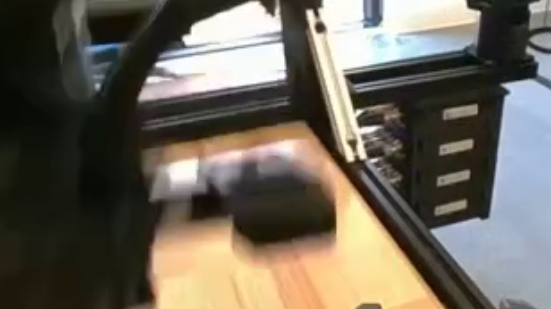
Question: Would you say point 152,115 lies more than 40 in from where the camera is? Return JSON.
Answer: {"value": false}

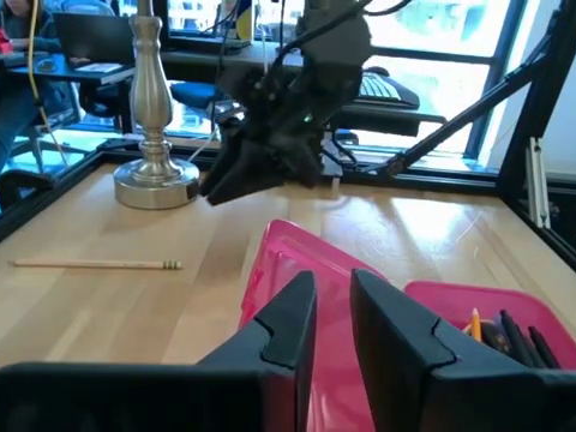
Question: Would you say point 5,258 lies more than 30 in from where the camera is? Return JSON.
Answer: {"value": false}

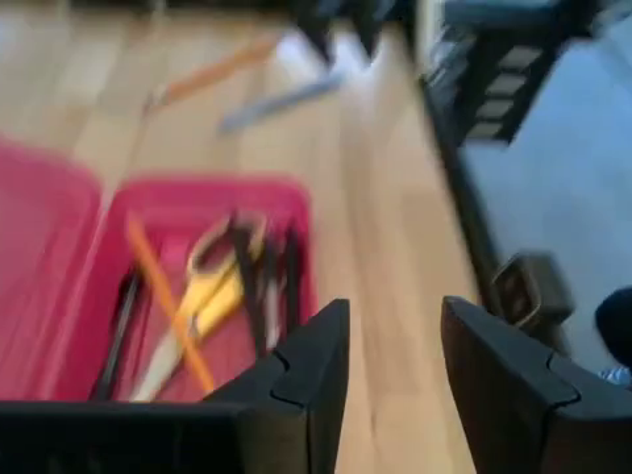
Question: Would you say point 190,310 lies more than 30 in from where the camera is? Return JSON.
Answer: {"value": false}

